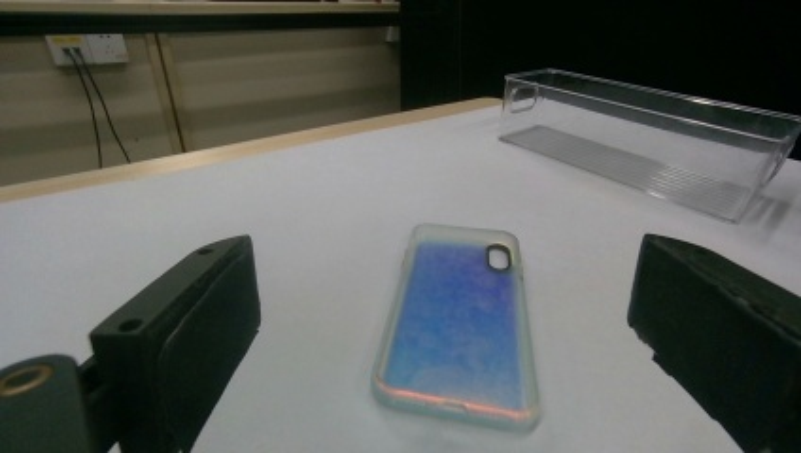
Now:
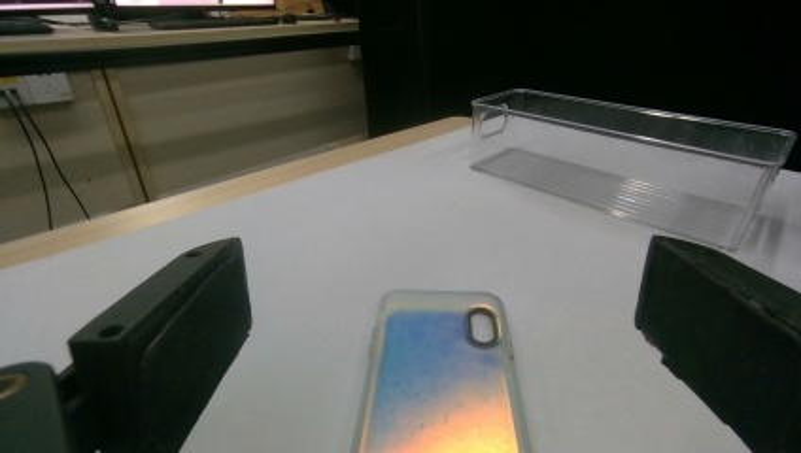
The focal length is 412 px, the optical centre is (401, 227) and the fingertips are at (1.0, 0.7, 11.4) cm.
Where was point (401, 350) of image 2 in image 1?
[427, 268]
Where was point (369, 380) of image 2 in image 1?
[400, 286]
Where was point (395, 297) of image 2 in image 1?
[424, 229]
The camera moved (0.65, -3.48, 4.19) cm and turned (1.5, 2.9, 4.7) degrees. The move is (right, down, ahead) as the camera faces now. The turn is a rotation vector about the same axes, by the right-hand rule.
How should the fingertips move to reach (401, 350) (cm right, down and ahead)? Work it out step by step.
Same point in image 1: (427, 268)
Lens distortion: small
Corrected for the turn = (427, 268) rotated by (-1.5, -2.9, -4.7) degrees = (410, 277)
Parallax in y = 277 − 350 = -73 px
Pixels from centre = 277 − 227 = 50 px
Depth = (focal length × move down − pixels from centre × move ahead) ÷ parallax = (412 × (-3.48) − 50 × 4.19) ÷ (-73) = (-1433.76 − 209.5) ÷ (-73) = -1643.26 ÷ (-73) = 22.5 cm
Right of the camera = (x − centre x) × depth ÷ focal length = (401 − 401) × 22.5 ÷ 412 = 0.0 cm
Down from the camera = (y − centre y) × depth ÷ focal length = (350 − 227) × 22.5 ÷ 412 = 6.7 cm
From the fingertips = (right, down, depth) − fingertips = (0.0, 6.7, 22.5) − (1.0, 0.7, 11.4) = (-1.0, 6.0, 11.1) cm
Between the fingers? no
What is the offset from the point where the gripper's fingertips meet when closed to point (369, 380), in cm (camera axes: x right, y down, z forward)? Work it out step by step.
Same point in image 1: (400, 286)
Lens distortion: small
Corrected for the turn = (400, 286) rotated by (-1.5, -2.9, -4.7) degrees = (384, 298)
Parallax in y = 298 − 380 = -82 px
Pixels from centre = 298 − 227 = 71 px
Depth = (focal length × move down − pixels from centre × move ahead) ÷ parallax = (412 × (-3.48) − 71 × 4.19) ÷ (-82) = (-1433.76 − 297.49) ÷ (-82) = -1731.25 ÷ (-82) = 21.1 cm
Right of the camera = (x − centre x) × depth ÷ focal length = (369 − 401) × 21.1 ÷ 412 = -1.6 cm
Down from the camera = (y − centre y) × depth ÷ focal length = (380 − 227) × 21.1 ÷ 412 = 7.8 cm
From the fingertips = (right, down, depth) − fingertips = (-1.6, 7.8, 21.1) − (1.0, 0.7, 11.4) = (-2.6, 7.1, 9.7) cm
Between the fingers? no
